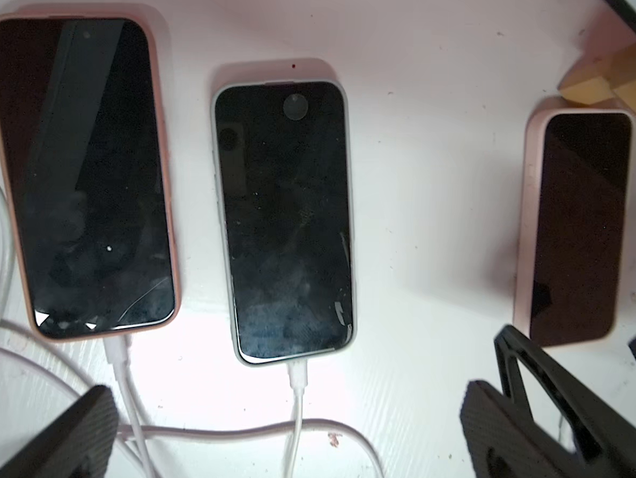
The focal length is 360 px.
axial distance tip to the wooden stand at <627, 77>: 13.2 cm.
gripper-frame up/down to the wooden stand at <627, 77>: Up 5.4 cm.
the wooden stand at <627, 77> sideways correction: Right 17.7 cm.
